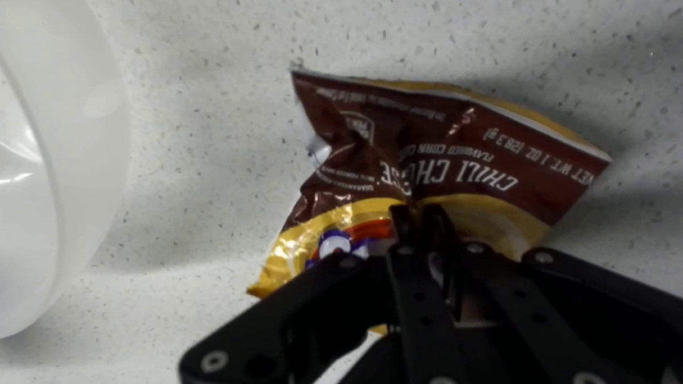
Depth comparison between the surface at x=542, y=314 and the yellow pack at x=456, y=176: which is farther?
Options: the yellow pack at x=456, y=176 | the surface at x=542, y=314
the yellow pack at x=456, y=176
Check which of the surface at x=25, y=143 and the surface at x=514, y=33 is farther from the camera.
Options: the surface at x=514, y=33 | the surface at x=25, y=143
the surface at x=25, y=143
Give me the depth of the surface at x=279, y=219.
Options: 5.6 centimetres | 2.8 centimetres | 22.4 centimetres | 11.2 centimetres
22.4 centimetres
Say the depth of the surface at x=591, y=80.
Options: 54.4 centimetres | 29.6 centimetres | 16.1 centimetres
16.1 centimetres
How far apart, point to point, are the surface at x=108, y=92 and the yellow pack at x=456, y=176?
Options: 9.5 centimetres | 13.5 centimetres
13.5 centimetres
